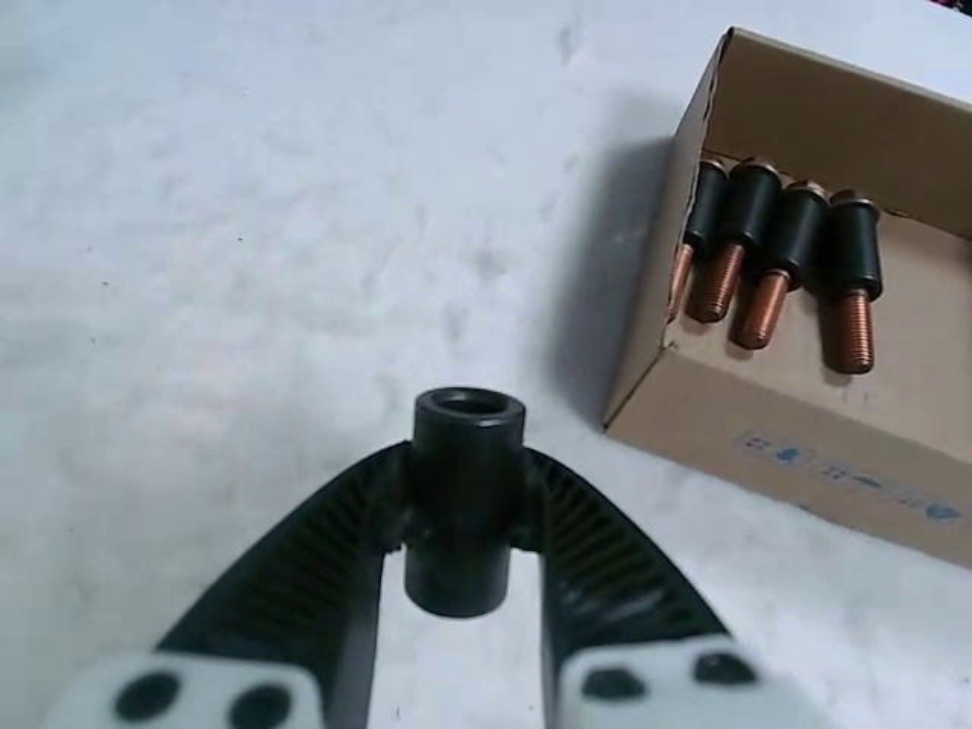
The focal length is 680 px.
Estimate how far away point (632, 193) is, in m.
0.269
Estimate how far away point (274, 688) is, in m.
0.074
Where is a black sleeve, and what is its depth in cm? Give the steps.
Pixel: (463, 524)
Endpoints: (471, 388), (471, 617)
Apparent span = 617 − 388 = 229 px
True span ≈ 4.3 cm
Distance = focal length × true span / apparent span = 680 × 4.3 / 229 = 12.8 cm
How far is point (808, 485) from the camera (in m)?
0.197
